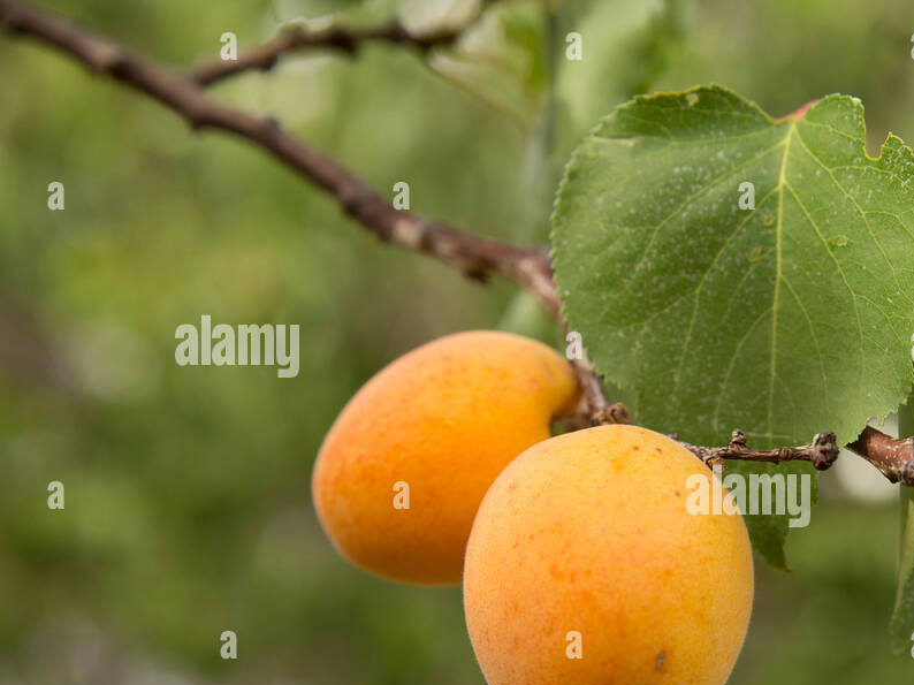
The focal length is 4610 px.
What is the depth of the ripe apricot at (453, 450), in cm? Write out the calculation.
Edge pixels: (507, 332), (355, 565)
Actual span ~ 4.2 cm
Span in the image = sqrt((507 - 355)**2 + (565 - 332)**2) = 278 px
Distance from the camera = focal length * actual span / span in the image = 4610 * 4.2 / 278 = 69.6 cm
